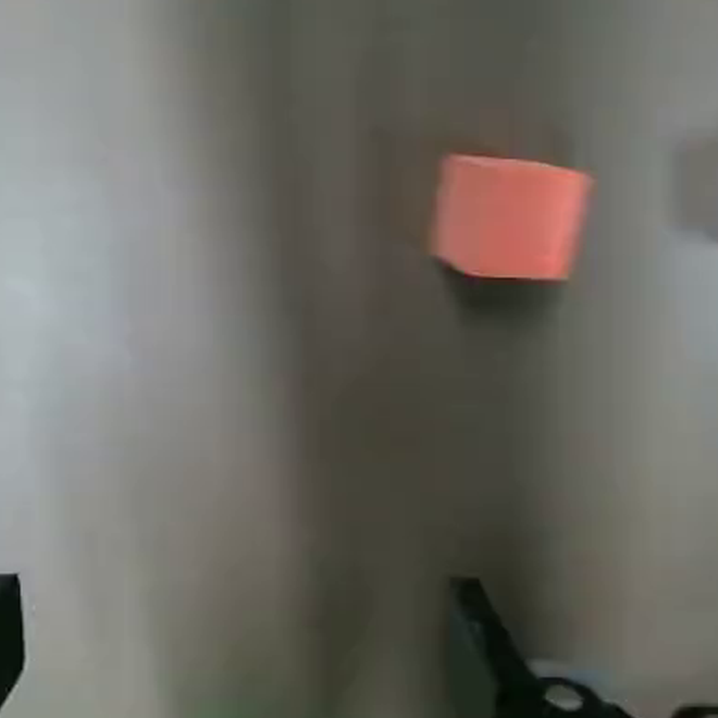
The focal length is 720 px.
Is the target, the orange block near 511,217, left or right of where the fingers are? right
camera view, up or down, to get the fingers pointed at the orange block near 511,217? up
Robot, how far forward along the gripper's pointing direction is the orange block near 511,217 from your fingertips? approximately 27.0 centimeters
